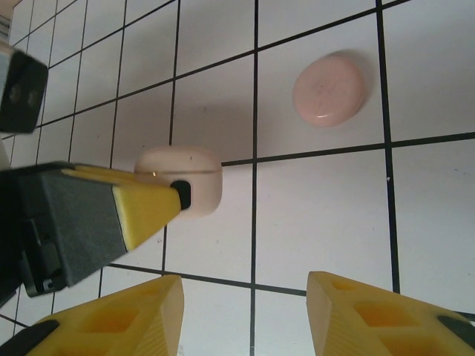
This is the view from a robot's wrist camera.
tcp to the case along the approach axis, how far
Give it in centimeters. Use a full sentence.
In the gripper's forward direction, the gap from the tips to the case measures 13.4 centimeters.

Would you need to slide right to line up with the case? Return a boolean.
true

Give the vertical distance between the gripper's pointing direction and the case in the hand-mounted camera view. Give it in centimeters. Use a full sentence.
To bring the jaws onto the case vertically in the wrist view, the gripper should travel 4.0 centimeters up.

